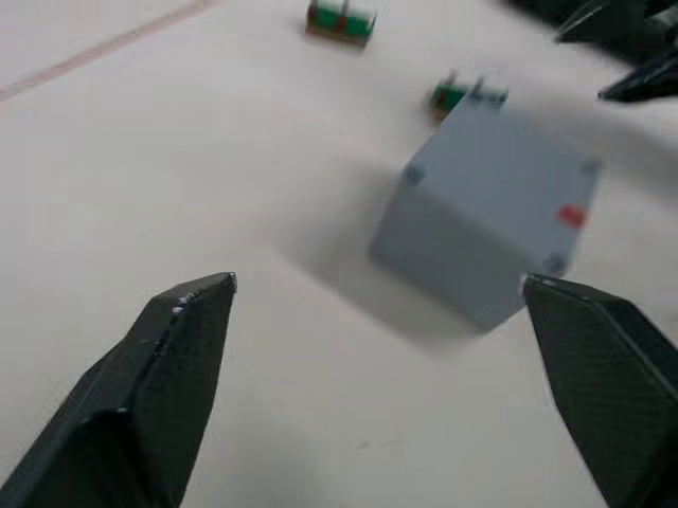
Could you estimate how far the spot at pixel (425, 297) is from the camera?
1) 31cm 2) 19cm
2)
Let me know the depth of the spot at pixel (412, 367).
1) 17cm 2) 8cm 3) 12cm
1)
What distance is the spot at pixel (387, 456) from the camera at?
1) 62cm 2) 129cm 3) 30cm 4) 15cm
4)
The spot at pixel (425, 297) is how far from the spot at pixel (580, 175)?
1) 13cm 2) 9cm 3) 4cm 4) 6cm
2)
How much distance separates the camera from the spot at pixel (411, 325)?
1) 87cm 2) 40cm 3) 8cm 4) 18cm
4)
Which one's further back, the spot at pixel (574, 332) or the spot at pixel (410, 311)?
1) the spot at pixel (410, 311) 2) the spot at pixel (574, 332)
1)
